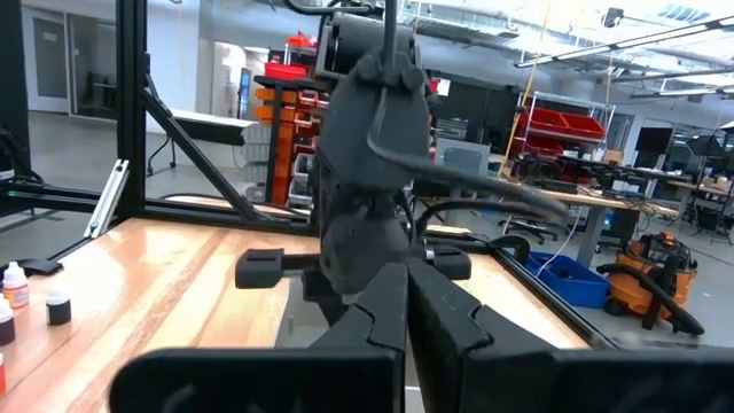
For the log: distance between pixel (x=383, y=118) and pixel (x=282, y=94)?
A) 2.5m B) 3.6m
A
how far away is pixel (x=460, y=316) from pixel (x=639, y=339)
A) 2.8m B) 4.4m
A
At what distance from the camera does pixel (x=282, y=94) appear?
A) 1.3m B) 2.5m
B
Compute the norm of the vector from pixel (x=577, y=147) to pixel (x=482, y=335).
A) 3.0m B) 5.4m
B
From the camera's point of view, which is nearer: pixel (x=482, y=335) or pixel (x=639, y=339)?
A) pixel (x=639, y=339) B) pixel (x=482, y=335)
B
